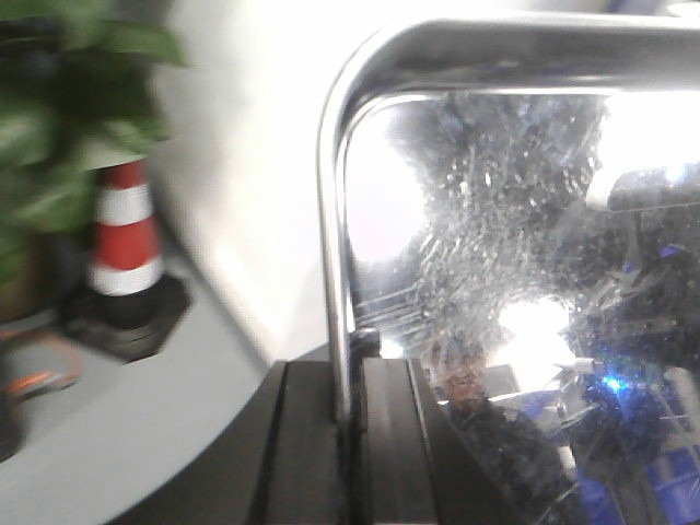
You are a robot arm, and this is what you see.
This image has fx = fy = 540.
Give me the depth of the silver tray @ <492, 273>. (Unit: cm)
About 17.4 cm.
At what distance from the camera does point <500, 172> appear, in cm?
About 17.8 cm.
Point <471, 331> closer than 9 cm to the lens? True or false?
False.
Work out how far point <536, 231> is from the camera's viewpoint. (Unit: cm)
About 18.0 cm.
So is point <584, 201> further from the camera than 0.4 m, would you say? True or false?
False.
